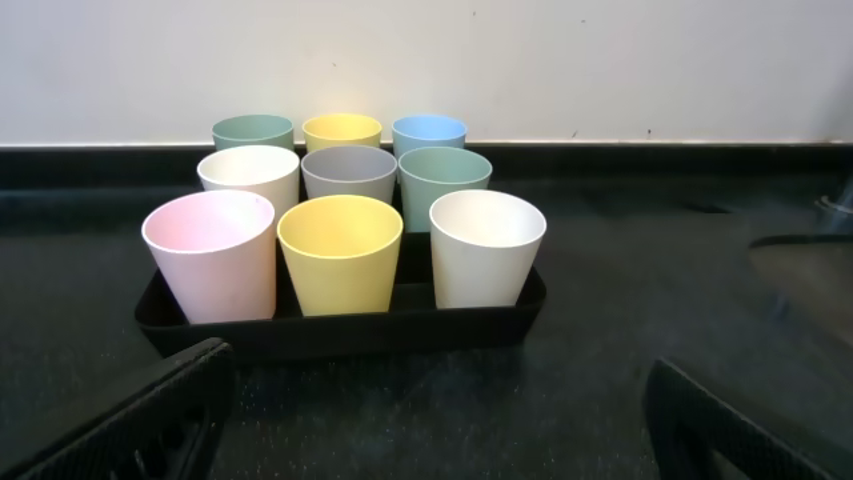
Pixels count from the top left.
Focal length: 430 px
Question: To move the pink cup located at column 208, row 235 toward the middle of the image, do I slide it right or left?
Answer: Right.

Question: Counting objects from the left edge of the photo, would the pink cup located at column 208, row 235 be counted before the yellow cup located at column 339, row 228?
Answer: Yes.

